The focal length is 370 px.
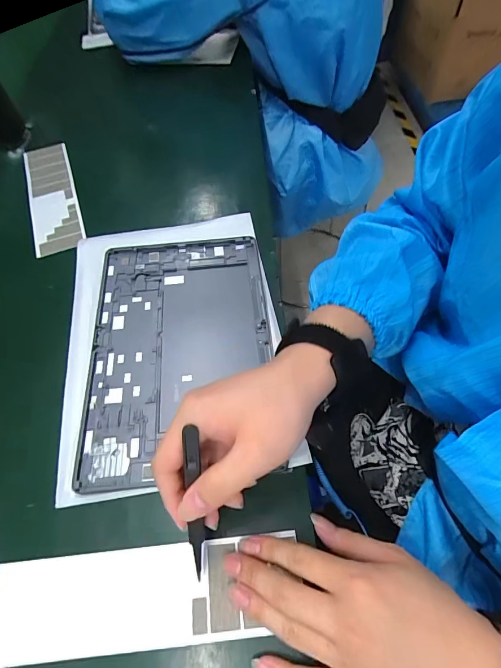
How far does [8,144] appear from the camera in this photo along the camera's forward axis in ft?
1.795

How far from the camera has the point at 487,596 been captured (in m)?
0.293

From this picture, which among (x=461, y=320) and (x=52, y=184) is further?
(x=52, y=184)

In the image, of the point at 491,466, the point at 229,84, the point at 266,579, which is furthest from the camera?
the point at 229,84

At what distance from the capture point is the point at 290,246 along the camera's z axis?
1181 mm

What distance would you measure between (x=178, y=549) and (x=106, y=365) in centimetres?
16.9

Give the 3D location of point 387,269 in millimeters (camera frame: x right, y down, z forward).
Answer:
(106, -50, 283)

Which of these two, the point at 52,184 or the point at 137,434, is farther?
the point at 52,184

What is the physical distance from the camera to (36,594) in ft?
0.839

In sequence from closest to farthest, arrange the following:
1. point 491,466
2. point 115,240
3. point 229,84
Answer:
1. point 491,466
2. point 115,240
3. point 229,84

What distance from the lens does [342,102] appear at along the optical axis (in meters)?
0.742

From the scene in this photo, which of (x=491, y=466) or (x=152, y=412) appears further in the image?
(x=152, y=412)

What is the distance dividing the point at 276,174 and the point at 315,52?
0.223m

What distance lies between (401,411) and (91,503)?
0.302m

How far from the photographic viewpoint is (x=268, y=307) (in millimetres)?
369

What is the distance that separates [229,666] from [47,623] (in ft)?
0.410

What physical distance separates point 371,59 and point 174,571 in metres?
0.904

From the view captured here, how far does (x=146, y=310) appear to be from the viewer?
374mm

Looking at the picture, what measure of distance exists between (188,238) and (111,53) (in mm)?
539

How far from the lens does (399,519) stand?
0.349 metres

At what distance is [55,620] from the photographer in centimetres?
24.7

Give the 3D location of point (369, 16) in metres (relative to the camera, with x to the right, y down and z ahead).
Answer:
(0.206, -0.552, 0.641)

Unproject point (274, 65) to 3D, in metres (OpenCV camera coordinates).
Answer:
(0.041, -0.455, 0.624)
